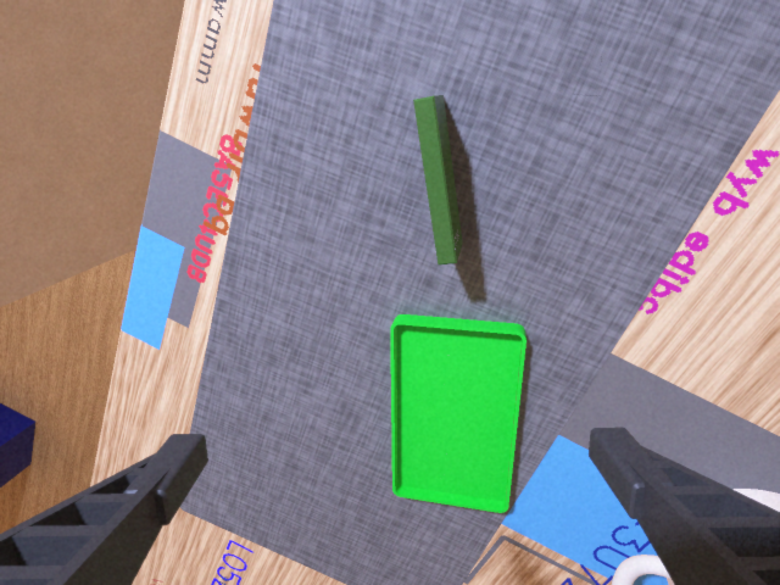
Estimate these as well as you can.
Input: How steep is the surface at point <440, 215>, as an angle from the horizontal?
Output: 0°
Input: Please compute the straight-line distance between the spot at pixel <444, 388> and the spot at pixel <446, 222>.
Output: 11.4 cm
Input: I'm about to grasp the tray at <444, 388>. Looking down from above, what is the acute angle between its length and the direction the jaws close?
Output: 89°
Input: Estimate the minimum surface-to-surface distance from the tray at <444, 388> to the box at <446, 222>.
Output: 4.3 cm
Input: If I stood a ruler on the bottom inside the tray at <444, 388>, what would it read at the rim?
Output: 0.8 cm
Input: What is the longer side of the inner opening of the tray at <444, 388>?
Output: 12.5 cm
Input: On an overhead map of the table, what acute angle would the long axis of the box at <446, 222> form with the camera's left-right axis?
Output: 80°
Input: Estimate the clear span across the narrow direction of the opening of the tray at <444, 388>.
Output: 7.1 cm
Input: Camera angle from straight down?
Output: 26°
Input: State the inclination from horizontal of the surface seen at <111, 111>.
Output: 90°
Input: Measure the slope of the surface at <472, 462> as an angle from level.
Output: 0°
